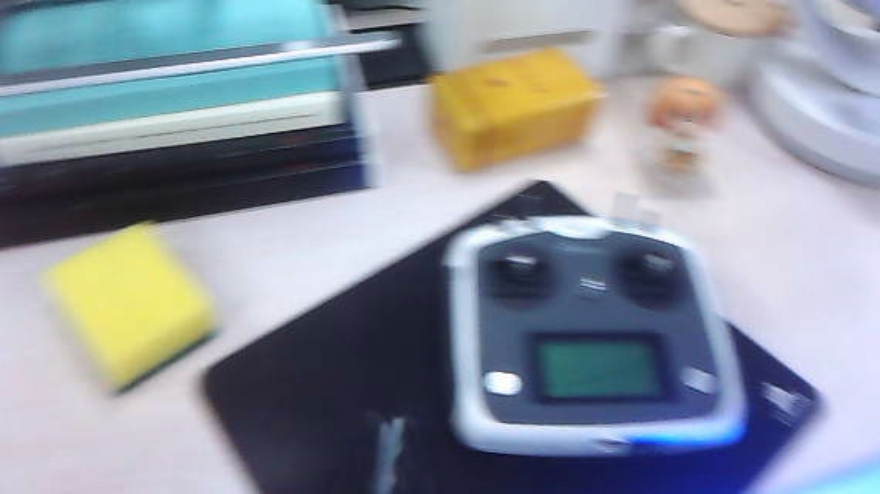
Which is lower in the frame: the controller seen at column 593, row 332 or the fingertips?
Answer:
the fingertips
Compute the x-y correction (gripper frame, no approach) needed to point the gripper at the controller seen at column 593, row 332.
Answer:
right: 9.1 cm / down: 22.9 cm
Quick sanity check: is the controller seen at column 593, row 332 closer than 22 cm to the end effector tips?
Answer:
nope
